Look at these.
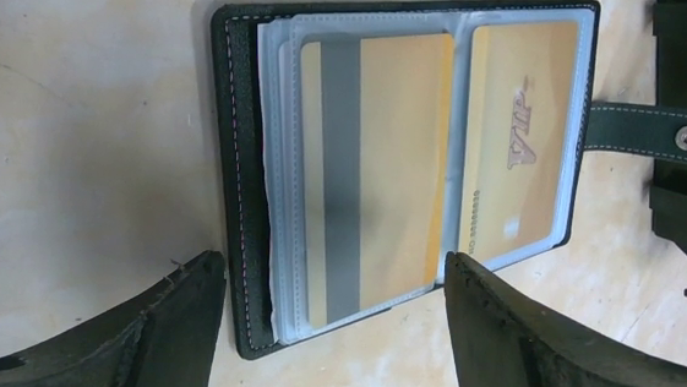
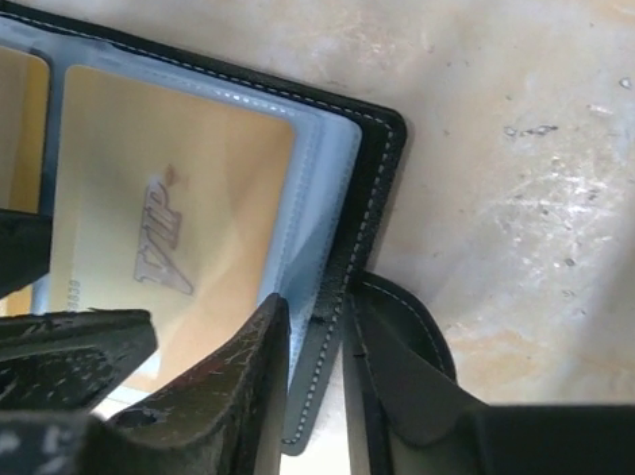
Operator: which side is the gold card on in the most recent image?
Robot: Left.
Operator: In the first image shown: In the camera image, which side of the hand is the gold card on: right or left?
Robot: Right.
